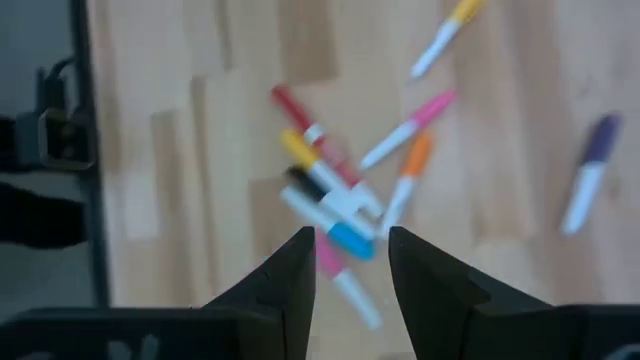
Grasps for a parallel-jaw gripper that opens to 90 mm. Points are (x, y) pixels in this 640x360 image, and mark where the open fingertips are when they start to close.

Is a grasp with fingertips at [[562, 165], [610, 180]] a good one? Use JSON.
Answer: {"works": true}

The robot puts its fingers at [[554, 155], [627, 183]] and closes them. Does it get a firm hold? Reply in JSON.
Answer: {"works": true}

